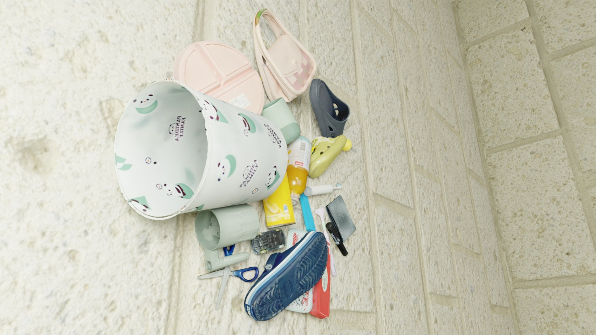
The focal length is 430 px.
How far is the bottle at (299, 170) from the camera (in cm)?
110.3
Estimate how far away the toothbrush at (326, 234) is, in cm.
117.5
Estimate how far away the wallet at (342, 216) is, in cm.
126.3
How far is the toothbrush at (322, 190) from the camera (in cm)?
121.8
